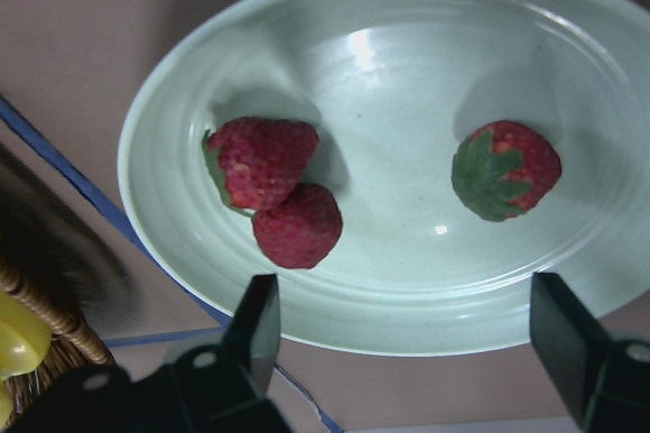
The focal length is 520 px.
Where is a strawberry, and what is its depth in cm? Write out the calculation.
Pixel: (507, 166)
Opposite edges: (466, 206), (538, 134)
Size in the image = sqrt((538 - 466)**2 + (206 - 134)**2) = 102 px
Real size ~ 3.1 cm
Depth = focal length * real size / size in the image = 520 * 3.1 / 102 = 15.8 cm
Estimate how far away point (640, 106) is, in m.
0.155
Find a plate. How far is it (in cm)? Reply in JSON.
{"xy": [399, 52], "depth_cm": 15.1}
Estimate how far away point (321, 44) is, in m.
0.146
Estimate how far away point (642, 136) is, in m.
0.165
